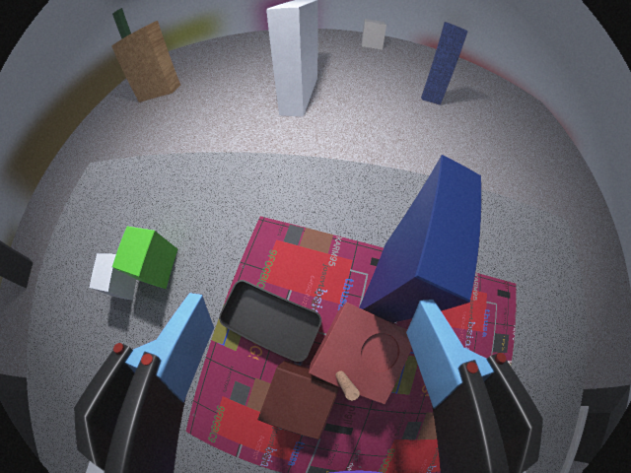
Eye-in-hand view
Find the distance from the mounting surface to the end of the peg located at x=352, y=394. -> ~5.3 cm
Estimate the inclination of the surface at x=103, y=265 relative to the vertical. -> ~90°
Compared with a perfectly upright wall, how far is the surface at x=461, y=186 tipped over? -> ~90°
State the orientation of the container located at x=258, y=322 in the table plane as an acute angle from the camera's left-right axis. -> ~22°
